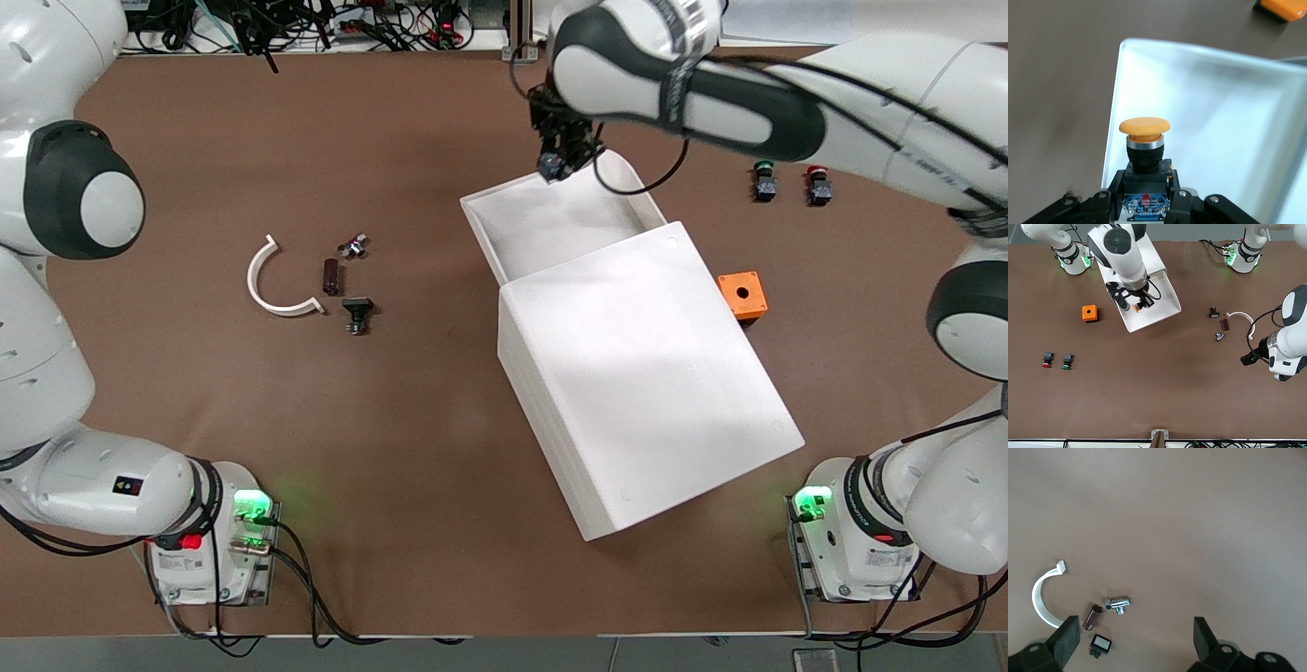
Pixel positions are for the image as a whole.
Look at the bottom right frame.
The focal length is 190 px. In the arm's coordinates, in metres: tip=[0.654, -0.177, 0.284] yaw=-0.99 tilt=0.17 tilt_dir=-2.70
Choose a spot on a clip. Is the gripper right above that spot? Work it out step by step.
Clip: at (1041, 602)
Going straight down, the gripper lands at: (1146, 548)
Offset right in the picture ≈ -0.272 m
Offset up in the picture ≈ -0.135 m
Picture right, in the arm's axes = (cos(yaw), sin(yaw)) = (cos(-0.99), sin(-0.99)) = (0.549, -0.836)
Picture up, in the arm's axes = (-sin(yaw), cos(yaw)) = (0.836, 0.549)
Move = offset right × picture right + offset up × picture up = -0.272 × (0.549, -0.836) + (-0.135) × (0.836, 0.549) = (-0.262, 0.153) m
Target = tip + move = (0.654, -0.177) + (-0.262, 0.153) = (0.392, -0.024) m
Length of the move = √((-0.262)² + 0.153²) = 0.303 m
Lined up (within 0.02 m)? 0.303 ≥ 0.02, so no
